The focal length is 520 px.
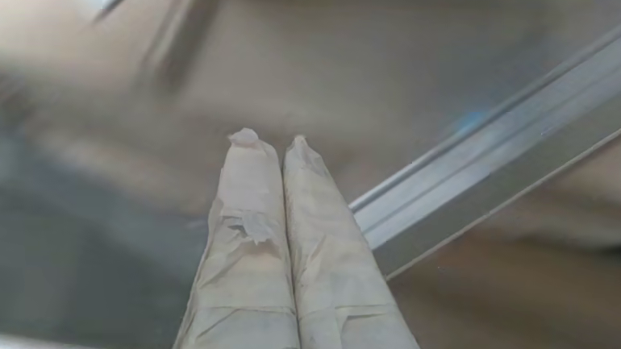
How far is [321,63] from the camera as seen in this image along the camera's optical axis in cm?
44.5

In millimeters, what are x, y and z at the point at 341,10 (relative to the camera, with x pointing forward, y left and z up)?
(456, -24, 138)

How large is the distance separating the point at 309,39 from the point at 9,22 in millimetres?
425

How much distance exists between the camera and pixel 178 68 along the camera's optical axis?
500mm

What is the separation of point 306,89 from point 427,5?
11.2cm

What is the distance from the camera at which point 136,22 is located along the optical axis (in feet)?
1.775

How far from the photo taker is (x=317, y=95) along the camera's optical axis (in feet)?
1.430

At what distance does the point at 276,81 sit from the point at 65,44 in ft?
0.930

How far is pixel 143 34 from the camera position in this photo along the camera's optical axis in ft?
1.741

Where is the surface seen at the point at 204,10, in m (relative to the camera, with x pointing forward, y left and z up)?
(0.502, 0.103, 0.158)

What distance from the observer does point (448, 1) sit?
422mm

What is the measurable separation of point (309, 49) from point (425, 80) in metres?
0.104

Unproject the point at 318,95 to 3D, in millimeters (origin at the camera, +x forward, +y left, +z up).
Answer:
(435, -5, 64)

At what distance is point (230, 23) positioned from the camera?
0.494m

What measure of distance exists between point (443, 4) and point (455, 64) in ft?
0.176

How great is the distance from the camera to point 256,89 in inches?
18.04

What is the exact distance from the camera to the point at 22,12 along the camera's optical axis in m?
0.625
